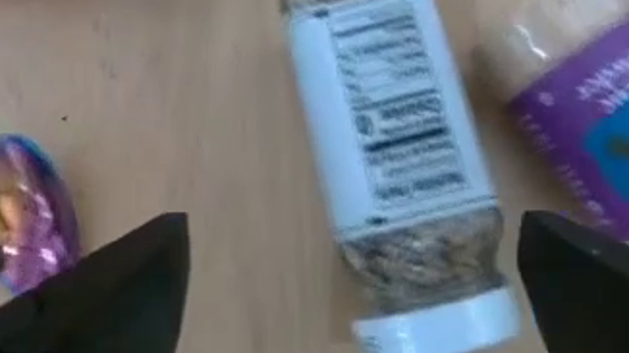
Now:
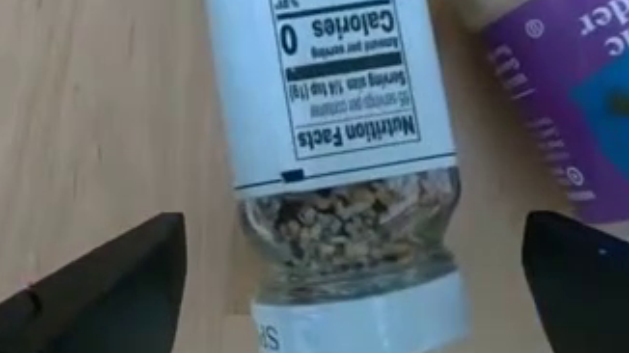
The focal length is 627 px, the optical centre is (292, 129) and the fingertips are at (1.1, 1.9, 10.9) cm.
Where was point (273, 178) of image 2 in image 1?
[361, 224]
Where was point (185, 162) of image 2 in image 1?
[292, 216]
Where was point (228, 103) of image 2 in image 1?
[323, 171]
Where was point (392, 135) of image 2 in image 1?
[447, 186]
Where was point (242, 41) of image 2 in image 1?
[329, 128]
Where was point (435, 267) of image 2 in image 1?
[490, 282]
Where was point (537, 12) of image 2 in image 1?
[547, 87]
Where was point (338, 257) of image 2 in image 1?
[417, 280]
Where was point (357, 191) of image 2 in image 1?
[425, 230]
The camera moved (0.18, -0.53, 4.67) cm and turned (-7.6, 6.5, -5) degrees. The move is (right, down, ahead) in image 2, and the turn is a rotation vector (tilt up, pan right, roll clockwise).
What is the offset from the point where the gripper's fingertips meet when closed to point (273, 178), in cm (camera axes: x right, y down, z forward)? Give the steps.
Match in image 1: (361, 224)
Lens distortion: small
With the camera's turn undone = (361, 224) rotated by (7.6, -6.5, 5) degrees = (284, 142)
Shift in y = 142 − 178 = -36 px
Pixels from centre = 142 − 129 = 13 px
Depth = (focal length × move down − pixels from centre × move ahead) / shift = (627 × (-0.53) − 13 × 4.67) / (-36) = (-332.31 − 60.71) / (-36) = -393.02 / (-36) = 10.9 cm
Right of the camera = (x − centre x) × depth / focal length = (273 − 292) × 10.9 / 627 = -0.3 cm
Down from the camera = (y − centre y) × depth / focal length = (178 − 129) × 10.9 / 627 = 0.9 cm
From the fingertips = (right, down, depth) − fingertips = (-0.3, 0.9, 10.9) − (1.1, 1.9, 10.9) = (-1.4, -1.0, 0.0) cm
If I closed now, would that point be between the fingertips? yes
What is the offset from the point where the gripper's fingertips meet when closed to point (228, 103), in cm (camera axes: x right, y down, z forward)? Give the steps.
Match in image 1: (323, 171)
Lens distortion: small
With the camera's turn undone = (323, 171) rotated by (7.6, -6.5, 5) degrees = (252, 87)
Shift in x = 252 − 228 = 24 px
Pixels from centre = 252 − 292 = -40 px
Depth = (focal length × move right − pixels from centre × move ahead) / shift = (627 × 0.18 − (-40) × 4.67) / 24 = (112.86 − (-186.8)) / 24 = 299.66 / 24 = 12.5 cm
Right of the camera = (x − centre x) × depth / focal length = (228 − 292) × 12.5 / 627 = -1.3 cm
Down from the camera = (y − centre y) × depth / focal length = (103 − 129) × 12.5 / 627 = -0.5 cm
From the fingertips = (right, down, depth) − fingertips = (-1.3, -0.5, 12.5) − (1.1, 1.9, 10.9) = (-2.4, -2.4, 1.6) cm
If I closed now, would that point be between the fingertips? no
